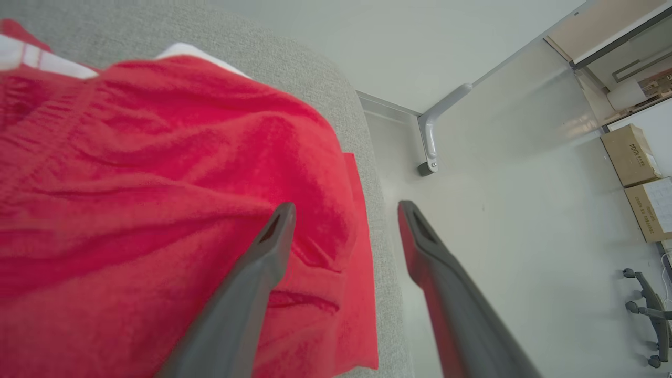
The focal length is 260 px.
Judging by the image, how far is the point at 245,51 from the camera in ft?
0.689

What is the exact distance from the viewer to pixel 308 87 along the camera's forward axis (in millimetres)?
234

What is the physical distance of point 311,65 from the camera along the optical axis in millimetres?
253

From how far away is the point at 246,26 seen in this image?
0.225 m

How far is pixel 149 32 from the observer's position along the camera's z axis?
0.170m

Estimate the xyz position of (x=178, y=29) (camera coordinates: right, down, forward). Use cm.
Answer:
(-11.3, -11.6, 18.4)

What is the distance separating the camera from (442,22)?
470mm

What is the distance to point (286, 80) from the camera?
0.725 ft

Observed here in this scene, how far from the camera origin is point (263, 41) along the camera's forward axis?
227mm

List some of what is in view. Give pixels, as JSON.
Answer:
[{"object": "grey table", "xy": [336, 89]}, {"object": "grey metal leg", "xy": [429, 135]}, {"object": "red garment", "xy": [158, 174]}]
